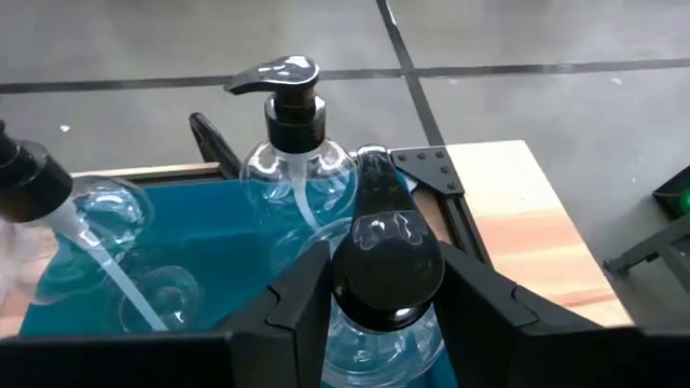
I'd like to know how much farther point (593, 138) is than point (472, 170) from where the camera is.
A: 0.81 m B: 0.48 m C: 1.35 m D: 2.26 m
C
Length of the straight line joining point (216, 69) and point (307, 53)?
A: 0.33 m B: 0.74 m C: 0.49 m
C
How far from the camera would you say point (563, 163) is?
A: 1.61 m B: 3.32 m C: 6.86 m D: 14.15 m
A
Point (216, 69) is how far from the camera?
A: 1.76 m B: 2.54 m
A
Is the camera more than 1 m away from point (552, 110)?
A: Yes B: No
A
